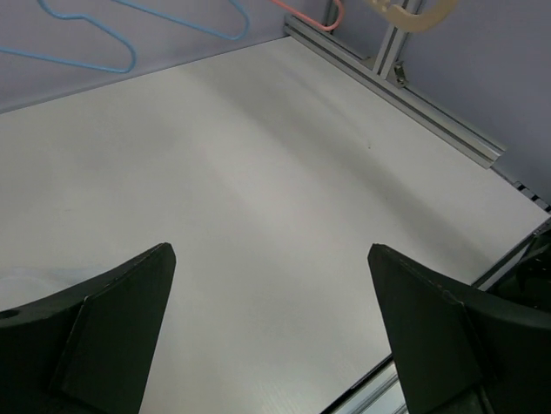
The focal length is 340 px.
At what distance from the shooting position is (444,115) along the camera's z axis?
0.691 meters

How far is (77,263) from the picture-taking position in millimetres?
467

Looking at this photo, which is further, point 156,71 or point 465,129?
point 156,71

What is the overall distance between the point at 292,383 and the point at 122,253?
29.0 centimetres

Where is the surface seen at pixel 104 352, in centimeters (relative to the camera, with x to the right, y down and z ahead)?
(-4.6, 3.9, 9.0)

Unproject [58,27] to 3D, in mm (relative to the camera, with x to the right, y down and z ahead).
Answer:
(-387, -321, 606)

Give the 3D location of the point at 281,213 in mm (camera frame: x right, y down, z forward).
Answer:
(10, 10, 549)

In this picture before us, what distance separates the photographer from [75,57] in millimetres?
655

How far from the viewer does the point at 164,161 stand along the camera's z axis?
0.591 metres

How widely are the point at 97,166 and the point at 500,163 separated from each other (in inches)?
30.49

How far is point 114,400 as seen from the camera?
95 mm

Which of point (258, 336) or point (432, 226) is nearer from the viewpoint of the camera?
point (258, 336)

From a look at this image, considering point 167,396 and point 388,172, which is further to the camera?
point 388,172

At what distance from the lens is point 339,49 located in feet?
2.610

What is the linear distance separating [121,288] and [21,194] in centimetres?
55.2

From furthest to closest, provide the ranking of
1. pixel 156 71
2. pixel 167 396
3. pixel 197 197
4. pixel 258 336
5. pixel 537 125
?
pixel 156 71 > pixel 537 125 > pixel 197 197 > pixel 258 336 > pixel 167 396

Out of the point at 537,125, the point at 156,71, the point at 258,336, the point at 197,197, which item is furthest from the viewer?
the point at 156,71

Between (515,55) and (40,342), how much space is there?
76.8cm

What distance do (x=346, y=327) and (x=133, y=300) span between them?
1.281 ft

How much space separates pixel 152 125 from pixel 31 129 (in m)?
0.210

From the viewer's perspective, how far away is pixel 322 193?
58.1 centimetres

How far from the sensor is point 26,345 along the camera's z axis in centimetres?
6.2

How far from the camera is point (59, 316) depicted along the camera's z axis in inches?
2.87
